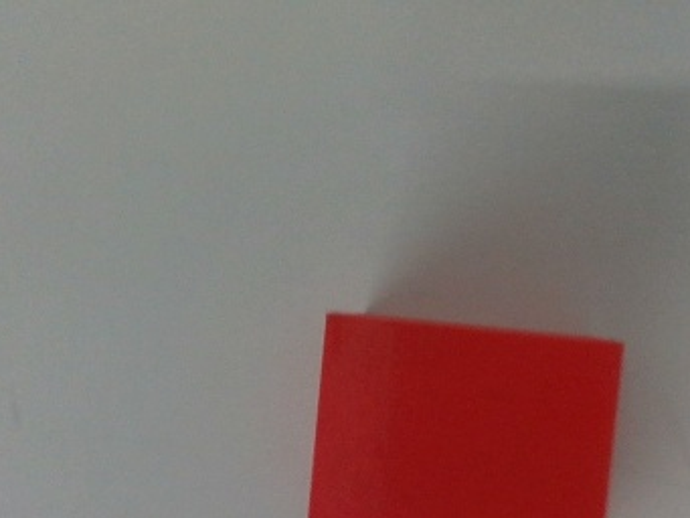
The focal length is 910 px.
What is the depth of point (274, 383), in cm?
20.0
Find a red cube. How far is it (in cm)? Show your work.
Location: (464, 432)
Edges: (314, 461), (606, 491)
Apparent size = √((606 - 314)² + (491 - 461)²) = 294 px
Real size ≈ 5.1 cm
Depth = focal length × real size / apparent size = 910 × 5.1 / 294 = 15.8 cm
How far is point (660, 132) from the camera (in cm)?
18.7
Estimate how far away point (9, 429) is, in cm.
20.6
